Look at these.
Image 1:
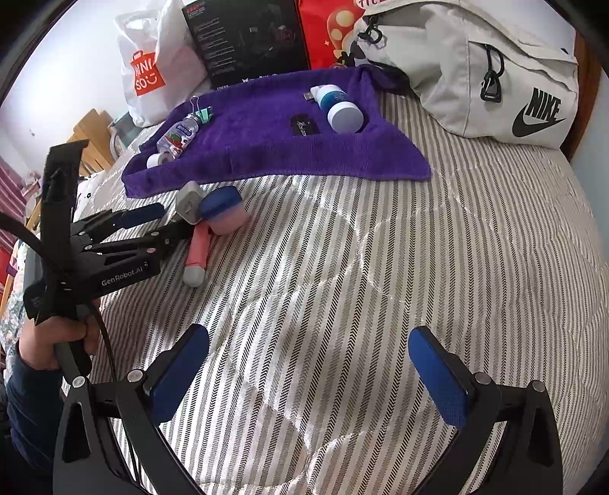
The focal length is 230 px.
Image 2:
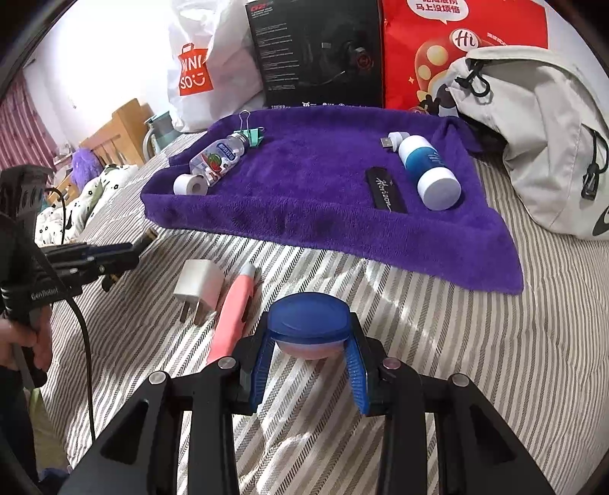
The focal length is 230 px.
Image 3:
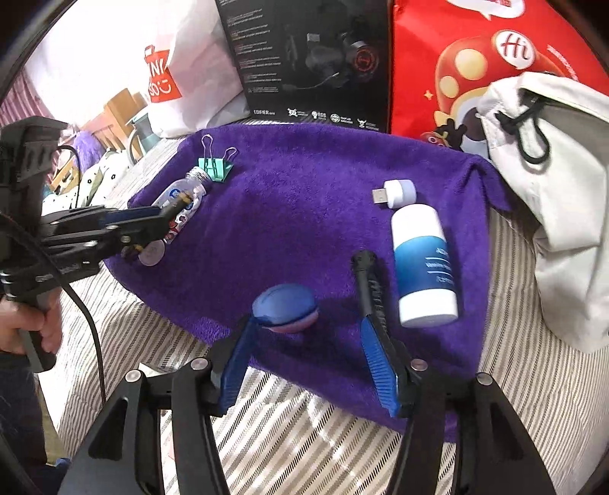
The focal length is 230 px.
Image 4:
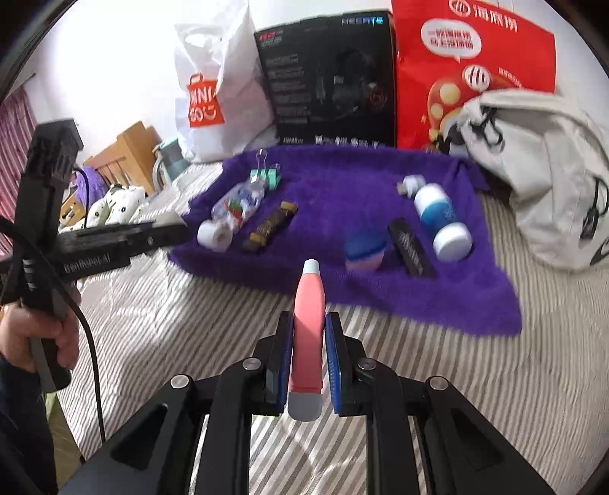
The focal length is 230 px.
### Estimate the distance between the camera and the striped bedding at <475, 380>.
12.5 centimeters.

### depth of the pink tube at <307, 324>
11.3 centimeters.

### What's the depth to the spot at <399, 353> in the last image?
15.5 centimeters.

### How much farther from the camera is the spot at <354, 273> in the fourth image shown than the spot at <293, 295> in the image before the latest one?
4.1 centimeters.

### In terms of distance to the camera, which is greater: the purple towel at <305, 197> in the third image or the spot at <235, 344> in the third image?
The purple towel at <305, 197> in the third image.

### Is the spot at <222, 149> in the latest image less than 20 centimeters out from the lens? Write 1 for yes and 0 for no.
0

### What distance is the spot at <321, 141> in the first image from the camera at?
17.6 centimeters.

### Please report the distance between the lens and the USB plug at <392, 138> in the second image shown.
21.9 centimeters.

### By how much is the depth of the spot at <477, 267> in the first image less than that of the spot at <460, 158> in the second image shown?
3.3 centimeters.

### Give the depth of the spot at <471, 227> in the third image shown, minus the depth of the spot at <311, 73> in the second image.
-13.8 centimeters.

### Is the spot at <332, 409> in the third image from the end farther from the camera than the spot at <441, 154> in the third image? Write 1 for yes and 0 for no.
0

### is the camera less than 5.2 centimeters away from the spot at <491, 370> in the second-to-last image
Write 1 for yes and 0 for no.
0

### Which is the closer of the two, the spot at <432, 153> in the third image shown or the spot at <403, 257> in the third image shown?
The spot at <403, 257> in the third image shown.

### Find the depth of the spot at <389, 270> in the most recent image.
19.6 centimeters.

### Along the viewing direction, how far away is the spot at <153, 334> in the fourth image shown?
20.0 centimeters.

